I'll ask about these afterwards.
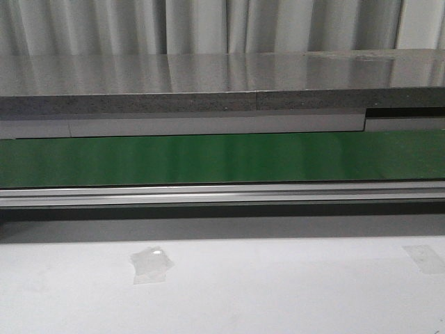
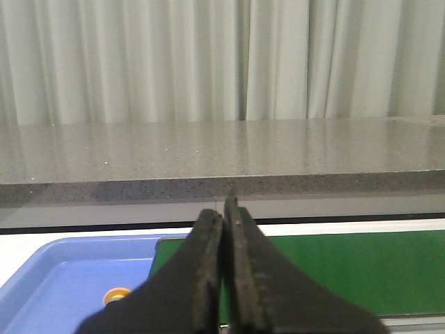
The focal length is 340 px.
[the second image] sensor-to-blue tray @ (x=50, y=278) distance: 0.480 m
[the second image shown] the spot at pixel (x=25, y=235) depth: 0.605 m
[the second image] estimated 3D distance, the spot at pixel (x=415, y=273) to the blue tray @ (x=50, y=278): 0.461 m
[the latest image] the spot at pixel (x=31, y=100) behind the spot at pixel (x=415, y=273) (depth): 0.809 m
